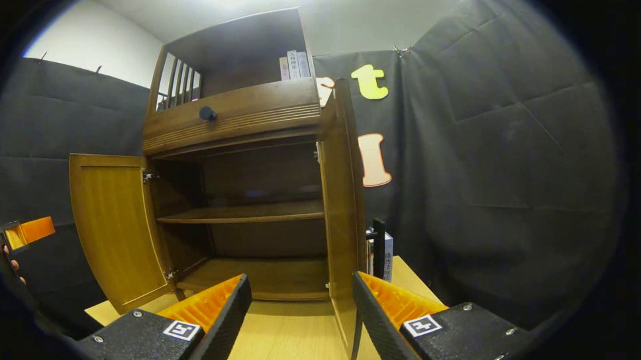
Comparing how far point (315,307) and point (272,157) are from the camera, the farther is point (272,157).
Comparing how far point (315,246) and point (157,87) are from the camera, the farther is point (315,246).
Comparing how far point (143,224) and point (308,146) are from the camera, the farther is point (308,146).
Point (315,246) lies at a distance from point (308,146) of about 17.1 inches.
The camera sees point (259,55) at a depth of 28.1 inches.
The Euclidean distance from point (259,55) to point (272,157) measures 20.0 inches.
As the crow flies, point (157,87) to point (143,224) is 19.5 inches.
